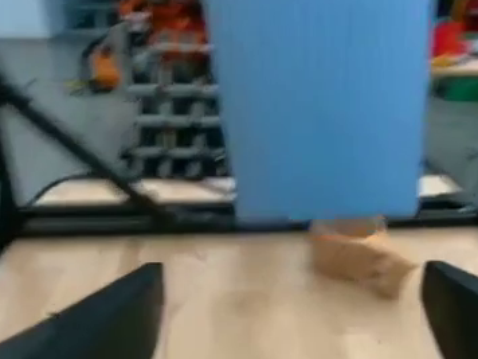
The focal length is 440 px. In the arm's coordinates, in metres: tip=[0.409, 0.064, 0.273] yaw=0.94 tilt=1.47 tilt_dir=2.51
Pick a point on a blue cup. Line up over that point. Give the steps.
Blue cup: pixel (316, 84)
Where the gripper would land: below the image
Error right in the image ≈ 0.007 m
Error up in the image ≈ 0.030 m
Image right, in the arm's axes = (cos(yaw), sin(yaw)) = (cos(0.94), sin(0.94)) = (0.590, 0.808)
Image up, in the arm's axes = (-sin(yaw), cos(yaw)) = (-0.808, 0.590)
Move = error right · image right + error up · image up = 0.007 · (0.590, 0.808) + 0.030 · (-0.808, 0.590) = (-0.020, 0.023) m
New position = tip + move = (0.409, 0.064) + (-0.020, 0.023) = (0.389, 0.087) m
Length of the move = √((-0.020)² + 0.023²) = 0.030 m
Already lined up (within 0.02 m)? 0.030 ≥ 0.02, so no
